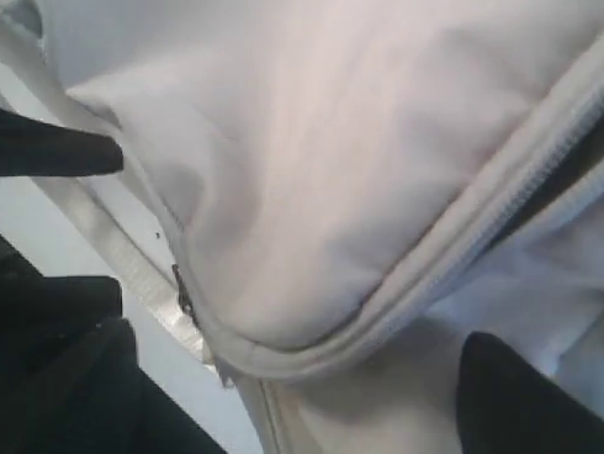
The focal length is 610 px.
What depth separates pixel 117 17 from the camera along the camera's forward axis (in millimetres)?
196

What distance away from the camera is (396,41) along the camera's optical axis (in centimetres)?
12.1

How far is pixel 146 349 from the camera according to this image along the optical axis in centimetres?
36.0

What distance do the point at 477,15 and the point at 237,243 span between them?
8.6 cm

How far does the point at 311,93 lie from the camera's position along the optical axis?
154 mm

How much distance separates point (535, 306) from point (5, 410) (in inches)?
3.78

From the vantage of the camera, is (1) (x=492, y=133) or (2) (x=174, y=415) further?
(2) (x=174, y=415)

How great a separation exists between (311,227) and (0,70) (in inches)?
11.78

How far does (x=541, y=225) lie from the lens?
10.4 centimetres

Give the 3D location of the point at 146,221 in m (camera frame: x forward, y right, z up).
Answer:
(0.349, -0.090, 0.003)

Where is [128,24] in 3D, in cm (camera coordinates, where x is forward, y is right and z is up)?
(19.6, -5.6, 6.6)

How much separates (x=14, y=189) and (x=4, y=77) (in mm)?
72

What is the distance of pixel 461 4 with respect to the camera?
0.354ft

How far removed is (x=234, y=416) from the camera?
339 mm

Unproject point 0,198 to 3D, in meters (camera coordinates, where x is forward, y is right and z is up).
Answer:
(0.394, -0.194, 0.019)

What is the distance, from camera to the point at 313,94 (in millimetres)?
152

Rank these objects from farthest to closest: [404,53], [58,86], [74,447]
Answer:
[58,86] → [404,53] → [74,447]

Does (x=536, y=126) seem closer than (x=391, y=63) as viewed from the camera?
Yes

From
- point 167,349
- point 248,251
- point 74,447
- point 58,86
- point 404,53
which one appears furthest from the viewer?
point 167,349

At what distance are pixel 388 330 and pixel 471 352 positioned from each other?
0.02m

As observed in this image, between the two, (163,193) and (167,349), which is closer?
(163,193)

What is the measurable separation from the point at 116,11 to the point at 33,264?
247mm

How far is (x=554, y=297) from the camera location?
0.397ft
